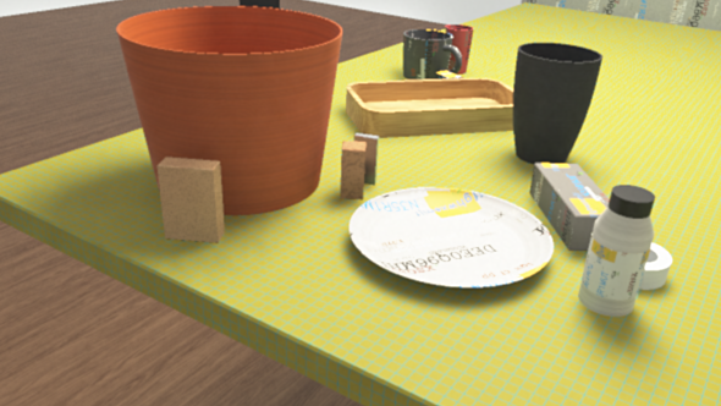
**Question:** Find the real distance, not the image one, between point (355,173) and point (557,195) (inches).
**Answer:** 7.6

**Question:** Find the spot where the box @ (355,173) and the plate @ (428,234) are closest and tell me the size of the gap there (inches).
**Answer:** 1.0

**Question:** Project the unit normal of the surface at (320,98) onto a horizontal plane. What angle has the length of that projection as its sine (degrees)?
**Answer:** 82

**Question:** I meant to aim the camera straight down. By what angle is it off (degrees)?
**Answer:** 64

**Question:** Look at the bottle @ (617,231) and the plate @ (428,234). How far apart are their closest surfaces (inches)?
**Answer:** 1.2

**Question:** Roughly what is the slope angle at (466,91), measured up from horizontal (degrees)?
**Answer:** 89

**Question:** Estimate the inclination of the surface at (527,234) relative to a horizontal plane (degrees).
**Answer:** 24

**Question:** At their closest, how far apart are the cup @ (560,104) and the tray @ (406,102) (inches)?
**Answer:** 1.9

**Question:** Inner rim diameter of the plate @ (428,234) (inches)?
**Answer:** 6.8

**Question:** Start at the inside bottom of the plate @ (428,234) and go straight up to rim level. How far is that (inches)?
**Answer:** 0.4

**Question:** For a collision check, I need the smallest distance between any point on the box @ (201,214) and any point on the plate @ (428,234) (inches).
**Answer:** 4.3

